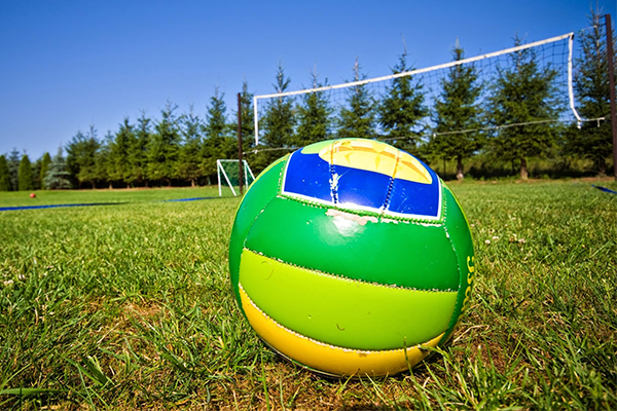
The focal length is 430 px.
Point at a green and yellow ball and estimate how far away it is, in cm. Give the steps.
Location: (351, 258)
Endpoints: (240, 209), (464, 307)
Size in pixels = sqrt((464 - 240)**2 + (307 - 209)**2) = 244 px
True size ~ 20.5 cm
Distance from the camera = focal length * true size / size in pixels = 430 * 20.5 / 244 = 36.1 cm
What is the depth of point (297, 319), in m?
0.35
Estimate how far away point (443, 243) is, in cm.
36.4
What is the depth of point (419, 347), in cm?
35.8
